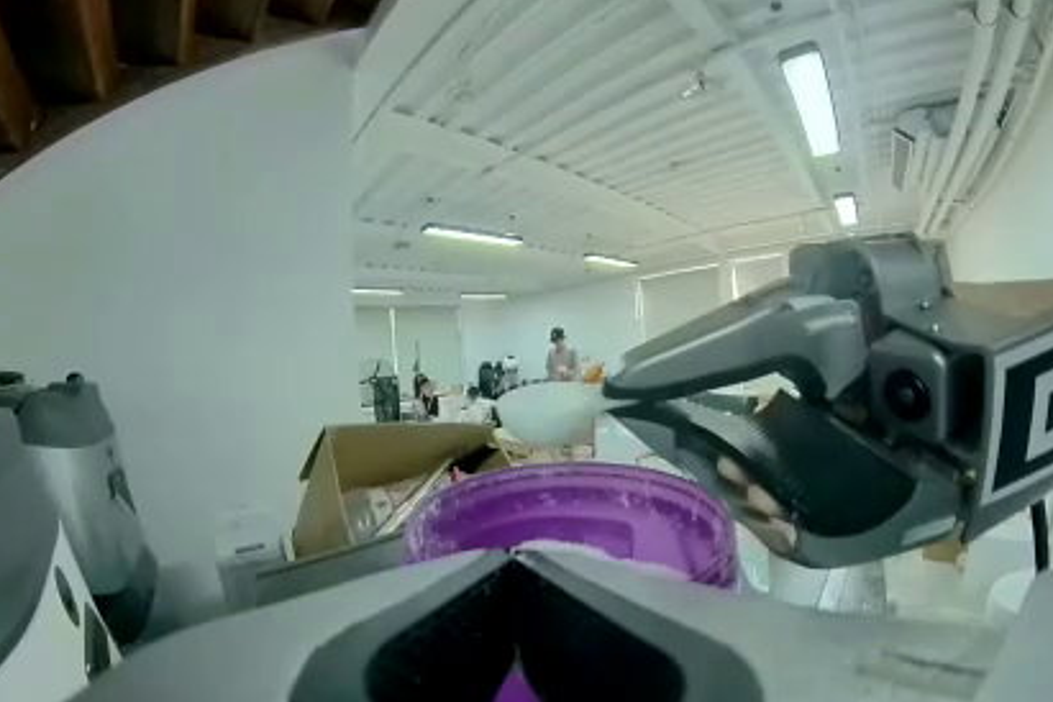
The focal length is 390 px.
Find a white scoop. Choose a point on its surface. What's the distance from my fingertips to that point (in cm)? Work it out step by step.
Where the fingertips would meet: pixel (531, 536), depth ≈ 11.0 cm
White scoop: pixel (549, 413), depth ≈ 17.1 cm
Forward = object depth - fingertip depth = 17.1 - 11.0 = 6.1 cm
Right of the fingertips ≈ 1.2 cm
Down from the fingertips ≈ -2.9 cm
Straight-line distance = √(forward² + right² + down²) = √(6.1² + 1.2² + (-2.9)²) = 6.9 cm
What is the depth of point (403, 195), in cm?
328.1
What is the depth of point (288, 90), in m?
1.146
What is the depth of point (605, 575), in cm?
8.9
